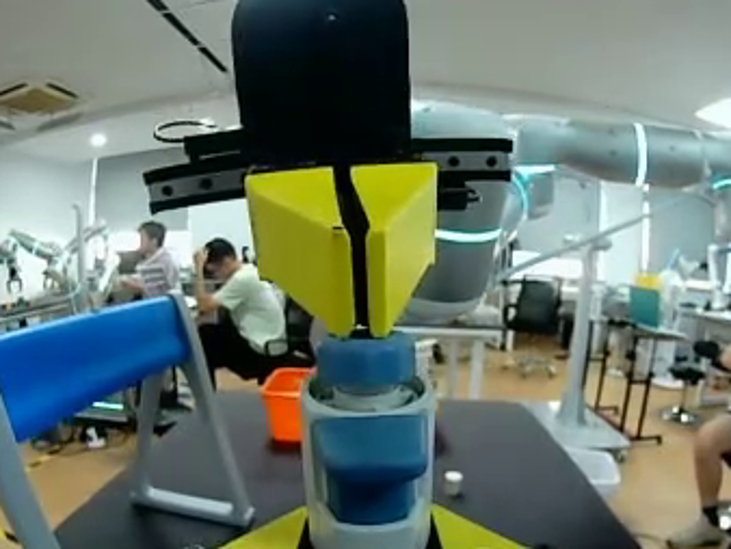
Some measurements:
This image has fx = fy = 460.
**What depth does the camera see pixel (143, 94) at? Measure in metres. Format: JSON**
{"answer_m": 3.76}

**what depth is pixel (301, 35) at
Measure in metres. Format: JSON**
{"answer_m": 0.15}

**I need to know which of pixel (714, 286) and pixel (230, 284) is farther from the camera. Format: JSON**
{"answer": "pixel (714, 286)"}

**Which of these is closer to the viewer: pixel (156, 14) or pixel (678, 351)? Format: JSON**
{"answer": "pixel (156, 14)"}

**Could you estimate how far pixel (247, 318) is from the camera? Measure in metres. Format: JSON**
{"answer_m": 2.64}

